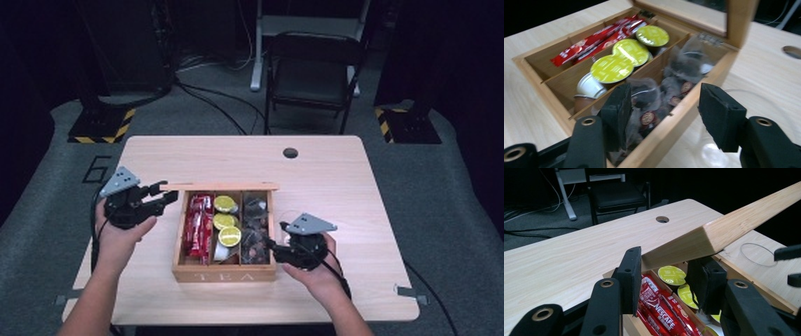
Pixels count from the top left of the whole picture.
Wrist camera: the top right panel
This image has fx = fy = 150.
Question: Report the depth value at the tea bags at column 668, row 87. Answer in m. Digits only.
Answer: 0.22

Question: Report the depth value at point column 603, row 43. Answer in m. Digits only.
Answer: 0.24

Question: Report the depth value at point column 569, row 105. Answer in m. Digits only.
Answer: 0.22

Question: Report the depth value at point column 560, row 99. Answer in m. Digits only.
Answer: 0.21

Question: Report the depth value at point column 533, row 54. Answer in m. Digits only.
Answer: 0.22

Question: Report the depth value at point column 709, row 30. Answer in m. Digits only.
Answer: 0.22

